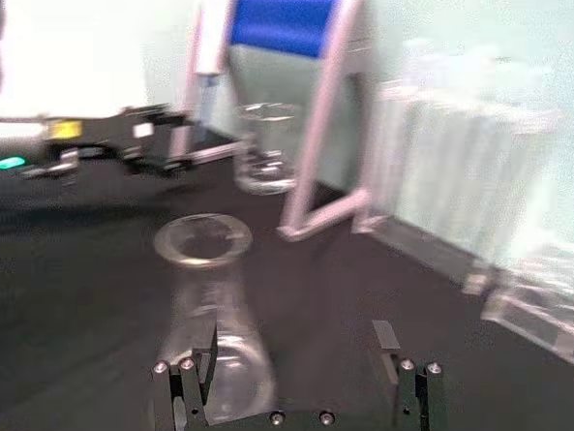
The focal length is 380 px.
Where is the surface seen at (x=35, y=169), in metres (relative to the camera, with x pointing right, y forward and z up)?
(-0.259, 0.382, 0.048)

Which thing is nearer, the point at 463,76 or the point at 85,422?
the point at 85,422

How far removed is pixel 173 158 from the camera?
404mm

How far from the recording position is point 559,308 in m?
0.37

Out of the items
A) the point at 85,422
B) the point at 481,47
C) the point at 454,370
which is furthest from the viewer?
the point at 481,47

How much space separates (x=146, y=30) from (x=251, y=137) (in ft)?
2.05

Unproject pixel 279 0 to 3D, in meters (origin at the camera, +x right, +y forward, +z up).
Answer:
(-0.009, 0.451, 0.258)

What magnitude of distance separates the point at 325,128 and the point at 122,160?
0.716 ft

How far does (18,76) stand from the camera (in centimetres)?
88.7

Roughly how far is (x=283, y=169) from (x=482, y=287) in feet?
0.99

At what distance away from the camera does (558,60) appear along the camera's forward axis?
1.133 ft

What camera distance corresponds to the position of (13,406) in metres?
0.26

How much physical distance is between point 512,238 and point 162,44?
0.85 m

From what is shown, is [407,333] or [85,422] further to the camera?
[407,333]

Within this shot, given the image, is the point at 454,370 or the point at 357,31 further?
the point at 357,31

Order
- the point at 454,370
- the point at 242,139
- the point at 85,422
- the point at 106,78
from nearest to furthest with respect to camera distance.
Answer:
the point at 85,422, the point at 454,370, the point at 242,139, the point at 106,78

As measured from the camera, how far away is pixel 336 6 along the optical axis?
1.290 ft

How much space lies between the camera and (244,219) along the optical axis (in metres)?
0.50

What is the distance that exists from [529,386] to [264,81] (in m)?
0.56

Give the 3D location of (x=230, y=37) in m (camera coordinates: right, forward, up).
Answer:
(-0.078, 0.521, 0.247)

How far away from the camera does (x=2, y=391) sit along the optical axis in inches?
10.72

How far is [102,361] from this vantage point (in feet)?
0.98

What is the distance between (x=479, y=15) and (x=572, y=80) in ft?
0.36
